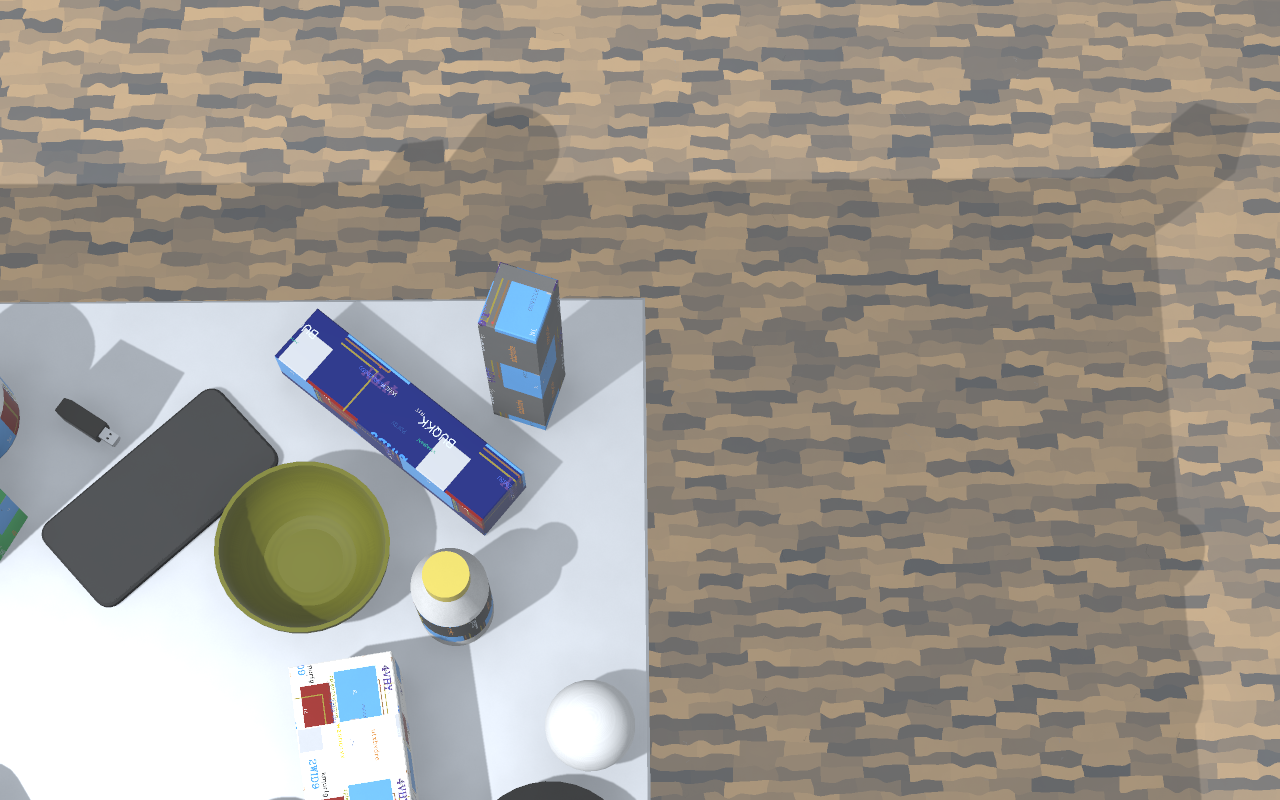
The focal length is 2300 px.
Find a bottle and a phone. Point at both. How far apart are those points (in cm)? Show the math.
Bottle: at (452, 596), depth ~ 144.7 cm
Phone: at (158, 497), depth ~ 156.4 cm
Offset in the image plane ~ 21.7 cm
Depth offset = 156.4 - 144.7 = 11.7 cm
Straight-line distance = sqrt(offset in the image plane**2 + depth offset**2) = sqrt(21.7**2 + 11.7**2) = 24.7 cm
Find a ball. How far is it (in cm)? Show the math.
Position in the image: (590, 725)
Edges: (590, 680), (590, 770)
Size in pixels = 770 - 680 = 90 px
Real size ~ 5.7 cm
Distance = focal length * real size / size in pixels = 2300 * 5.7 / 90 = 145.7 cm
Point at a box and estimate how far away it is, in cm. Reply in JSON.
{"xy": [523, 345], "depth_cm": 142.2}
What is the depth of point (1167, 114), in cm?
263.9
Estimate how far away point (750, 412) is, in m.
2.53
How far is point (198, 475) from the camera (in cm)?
156.9
